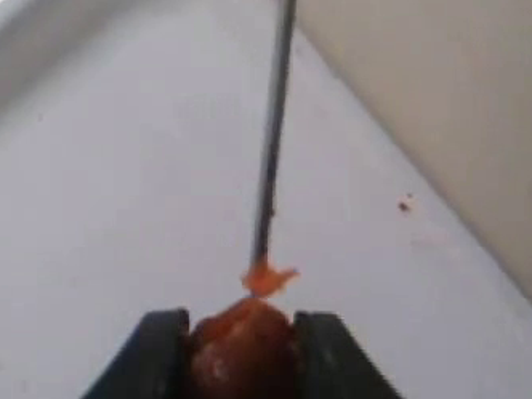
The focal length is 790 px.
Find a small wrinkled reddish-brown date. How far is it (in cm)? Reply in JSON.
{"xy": [244, 354], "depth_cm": 10.8}
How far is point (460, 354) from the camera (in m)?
0.19
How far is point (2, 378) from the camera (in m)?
0.20
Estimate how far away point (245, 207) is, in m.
0.19
